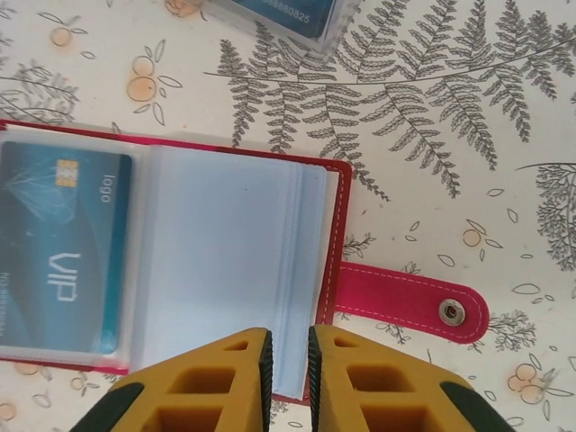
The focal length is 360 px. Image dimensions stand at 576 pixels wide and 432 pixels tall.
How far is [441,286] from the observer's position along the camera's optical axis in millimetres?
151

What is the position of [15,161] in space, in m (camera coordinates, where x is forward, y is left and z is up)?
(0.148, 0.115, 0.023)

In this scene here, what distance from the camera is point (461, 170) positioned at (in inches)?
5.92

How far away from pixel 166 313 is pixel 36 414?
7.9 centimetres

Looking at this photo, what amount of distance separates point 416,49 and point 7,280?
0.660ft

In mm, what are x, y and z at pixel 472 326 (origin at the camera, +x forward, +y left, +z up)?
(150, -78, -47)

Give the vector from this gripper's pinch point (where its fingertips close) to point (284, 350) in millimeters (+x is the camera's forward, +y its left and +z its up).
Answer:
(57, 2, -23)

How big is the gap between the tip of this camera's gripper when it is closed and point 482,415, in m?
0.05

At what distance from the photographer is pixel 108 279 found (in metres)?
0.15

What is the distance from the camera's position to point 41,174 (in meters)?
0.15

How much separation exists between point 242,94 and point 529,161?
4.95 inches

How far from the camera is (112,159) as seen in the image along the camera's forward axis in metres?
0.15

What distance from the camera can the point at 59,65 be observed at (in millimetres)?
156

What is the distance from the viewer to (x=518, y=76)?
0.15 metres

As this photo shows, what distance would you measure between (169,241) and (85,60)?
8.9 centimetres

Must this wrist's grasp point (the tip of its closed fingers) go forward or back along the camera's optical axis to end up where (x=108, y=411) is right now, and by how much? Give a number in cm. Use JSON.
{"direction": "back", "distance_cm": 3.7}

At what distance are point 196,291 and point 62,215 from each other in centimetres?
6.6

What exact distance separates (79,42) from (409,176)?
156 mm

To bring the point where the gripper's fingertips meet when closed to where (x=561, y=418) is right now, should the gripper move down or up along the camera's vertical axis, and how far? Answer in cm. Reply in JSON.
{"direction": "down", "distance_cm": 5.3}

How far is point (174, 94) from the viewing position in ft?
0.51

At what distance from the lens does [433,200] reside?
0.15 metres

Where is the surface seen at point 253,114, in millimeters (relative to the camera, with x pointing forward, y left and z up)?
(153, 15, 43)
